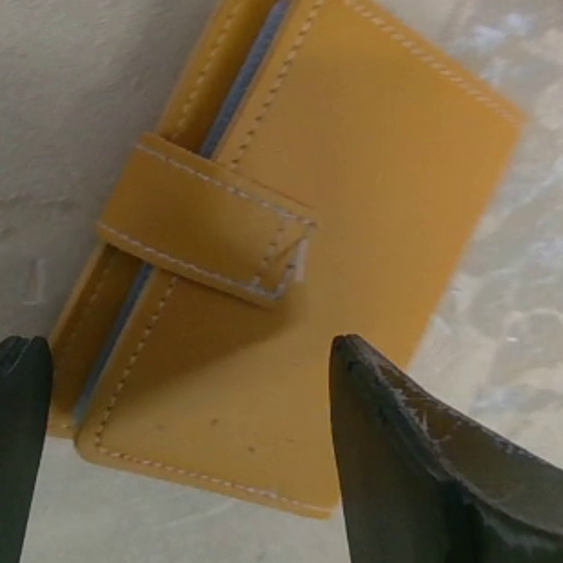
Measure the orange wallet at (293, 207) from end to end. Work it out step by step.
True span ≈ 10.1 cm
Edge pixels: (158, 476), (391, 16)
Span in pixels = √((391 - 158)² + (476 - 16)²) = 516 px
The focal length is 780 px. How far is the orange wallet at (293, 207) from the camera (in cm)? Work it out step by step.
Distance = focal length × true span / span in pixels = 780 × 10.1 / 516 = 15.3 cm
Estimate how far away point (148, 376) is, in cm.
14.8
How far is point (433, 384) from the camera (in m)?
0.205
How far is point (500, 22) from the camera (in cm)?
19.0
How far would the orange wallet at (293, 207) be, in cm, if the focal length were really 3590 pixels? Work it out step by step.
Distance = focal length × true span / span in pixels = 3590 × 10.1 / 516 = 70.3 cm
